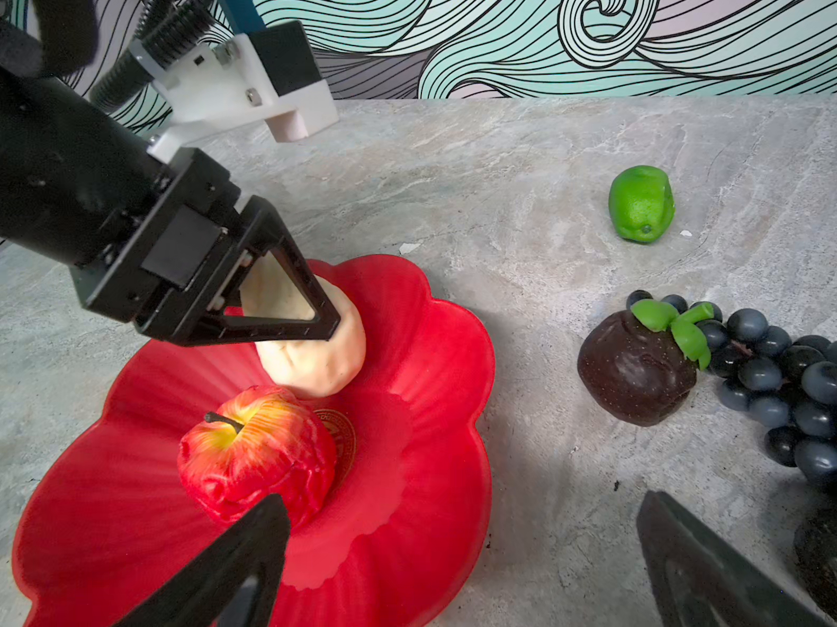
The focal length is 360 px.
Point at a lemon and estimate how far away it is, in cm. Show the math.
Position in the image: (640, 201)
Opposite edges: (632, 167), (651, 242)
Size in pixels = √((651 - 632)² + (242 - 167)²) = 77 px
Actual size ≈ 6.0 cm
Distance from the camera = focal length · actual size / size in pixels = 360 · 6.0 / 77 = 28.1 cm
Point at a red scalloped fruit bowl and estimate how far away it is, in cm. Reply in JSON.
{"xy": [110, 530], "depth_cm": 19.4}
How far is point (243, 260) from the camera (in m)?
0.155
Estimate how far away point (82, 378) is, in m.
0.307
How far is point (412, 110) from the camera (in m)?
0.537
